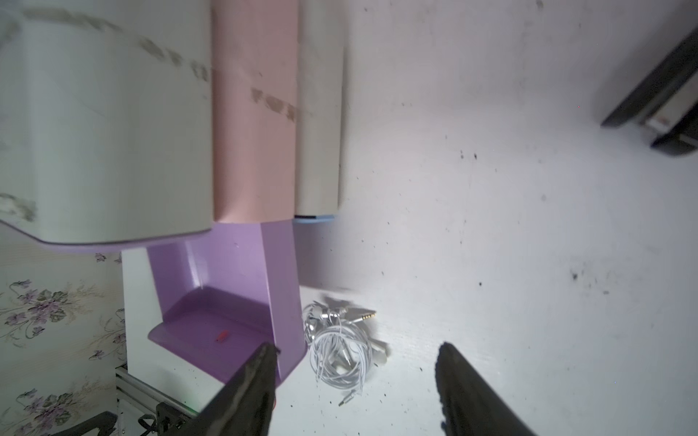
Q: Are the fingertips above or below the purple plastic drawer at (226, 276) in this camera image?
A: below
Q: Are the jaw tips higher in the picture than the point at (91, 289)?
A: no
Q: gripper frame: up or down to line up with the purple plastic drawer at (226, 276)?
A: down
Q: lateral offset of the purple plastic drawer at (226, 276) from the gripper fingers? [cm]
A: left by 14.9
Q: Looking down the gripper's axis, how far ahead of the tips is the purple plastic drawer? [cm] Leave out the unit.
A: 16.7
